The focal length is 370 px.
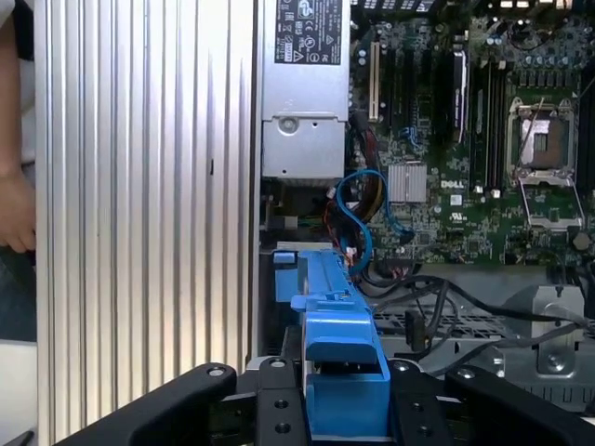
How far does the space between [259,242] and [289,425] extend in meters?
0.220

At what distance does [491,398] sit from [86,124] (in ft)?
1.639

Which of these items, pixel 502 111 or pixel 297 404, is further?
pixel 502 111

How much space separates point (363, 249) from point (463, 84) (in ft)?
0.608

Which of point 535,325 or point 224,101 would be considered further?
point 224,101

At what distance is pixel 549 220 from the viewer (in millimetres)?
421

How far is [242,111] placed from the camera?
447 mm

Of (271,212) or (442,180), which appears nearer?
(271,212)

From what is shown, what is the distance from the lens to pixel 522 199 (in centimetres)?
42.0

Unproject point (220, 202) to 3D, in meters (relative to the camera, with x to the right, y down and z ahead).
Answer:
(-0.095, -0.031, 0.451)

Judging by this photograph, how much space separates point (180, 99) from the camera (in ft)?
1.464

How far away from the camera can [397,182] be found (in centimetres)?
41.6

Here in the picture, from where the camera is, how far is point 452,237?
0.425 metres

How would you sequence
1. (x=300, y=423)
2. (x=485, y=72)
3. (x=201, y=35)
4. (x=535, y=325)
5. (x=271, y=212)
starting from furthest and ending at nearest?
1. (x=201, y=35)
2. (x=485, y=72)
3. (x=535, y=325)
4. (x=271, y=212)
5. (x=300, y=423)

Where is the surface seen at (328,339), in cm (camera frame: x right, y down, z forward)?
(0.8, 3.1, 10.3)

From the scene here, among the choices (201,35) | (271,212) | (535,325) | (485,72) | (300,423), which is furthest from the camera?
(201,35)

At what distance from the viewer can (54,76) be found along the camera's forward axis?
447 mm

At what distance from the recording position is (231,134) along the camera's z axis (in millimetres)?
448

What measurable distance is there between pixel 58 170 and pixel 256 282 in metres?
0.337

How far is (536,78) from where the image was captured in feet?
1.348

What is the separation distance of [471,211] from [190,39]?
393 mm

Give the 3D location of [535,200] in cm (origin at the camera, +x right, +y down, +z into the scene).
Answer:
(27.4, -3.2, 42.2)

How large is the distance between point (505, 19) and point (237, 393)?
1.574ft
